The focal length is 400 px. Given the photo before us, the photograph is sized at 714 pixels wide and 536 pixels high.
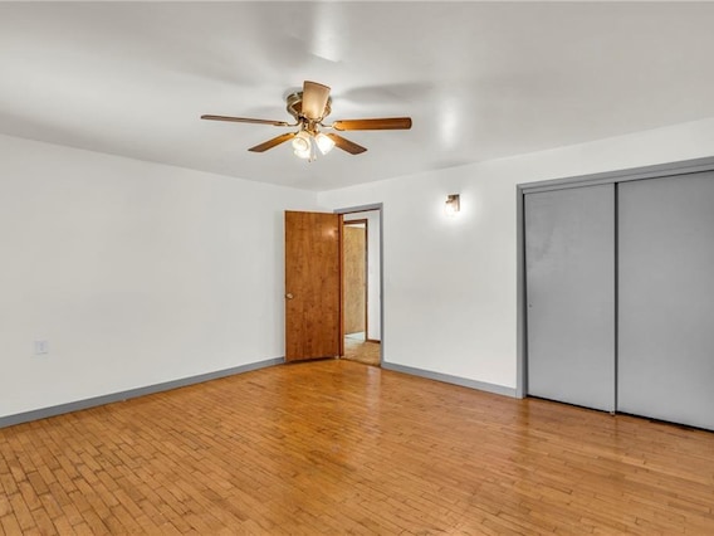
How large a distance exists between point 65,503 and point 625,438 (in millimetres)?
3894

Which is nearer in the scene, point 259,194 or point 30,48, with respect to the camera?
point 30,48

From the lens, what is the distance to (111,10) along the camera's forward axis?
5.82 ft

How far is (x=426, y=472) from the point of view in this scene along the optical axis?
264 centimetres

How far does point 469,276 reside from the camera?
176 inches

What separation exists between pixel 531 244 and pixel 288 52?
3093 millimetres

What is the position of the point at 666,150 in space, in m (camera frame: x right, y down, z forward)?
(2.54, -0.96, 3.26)

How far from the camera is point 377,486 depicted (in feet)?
8.17

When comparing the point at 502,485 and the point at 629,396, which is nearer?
the point at 502,485

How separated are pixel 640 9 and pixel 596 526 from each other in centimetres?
251

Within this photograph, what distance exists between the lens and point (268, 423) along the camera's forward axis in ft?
11.5

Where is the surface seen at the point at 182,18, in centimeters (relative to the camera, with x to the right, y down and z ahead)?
(-79, -113, 182)

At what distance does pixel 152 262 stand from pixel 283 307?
182 cm

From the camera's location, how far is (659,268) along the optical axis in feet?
11.3

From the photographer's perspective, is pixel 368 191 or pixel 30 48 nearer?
pixel 30 48

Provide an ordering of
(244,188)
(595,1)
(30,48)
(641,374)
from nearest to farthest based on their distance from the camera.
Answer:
(595,1) → (30,48) → (641,374) → (244,188)

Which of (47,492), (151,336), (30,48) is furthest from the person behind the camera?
(151,336)

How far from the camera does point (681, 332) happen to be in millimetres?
3321

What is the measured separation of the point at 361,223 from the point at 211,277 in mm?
3230

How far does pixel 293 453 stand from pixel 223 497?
64 centimetres

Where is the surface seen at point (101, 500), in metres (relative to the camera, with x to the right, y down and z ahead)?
(-1.50, 1.36, 2.38)

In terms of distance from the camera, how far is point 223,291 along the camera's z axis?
502 centimetres

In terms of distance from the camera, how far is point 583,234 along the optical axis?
380 centimetres
